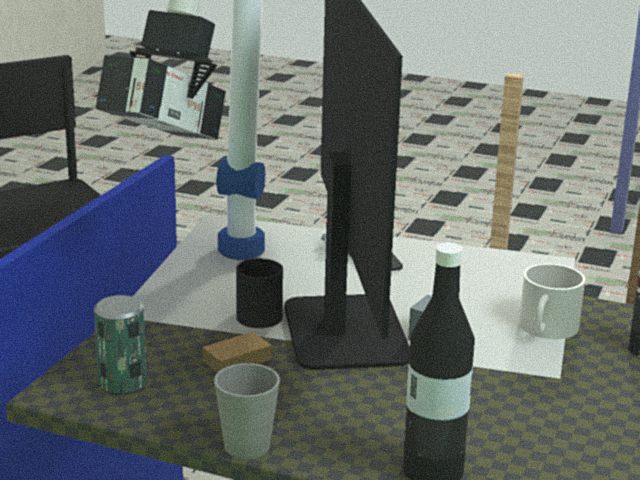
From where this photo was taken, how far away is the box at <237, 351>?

The depth is 1.69 m.

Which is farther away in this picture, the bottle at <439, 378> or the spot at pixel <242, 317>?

I think the spot at pixel <242, 317>.

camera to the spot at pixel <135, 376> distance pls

It's about 1.62 m away.

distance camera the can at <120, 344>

Roughly 1.59 m from the viewpoint.

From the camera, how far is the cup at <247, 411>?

It's 1.45 m away.

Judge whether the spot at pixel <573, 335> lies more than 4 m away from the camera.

no

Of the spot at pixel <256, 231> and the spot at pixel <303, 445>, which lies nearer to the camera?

Looks like the spot at pixel <303, 445>.

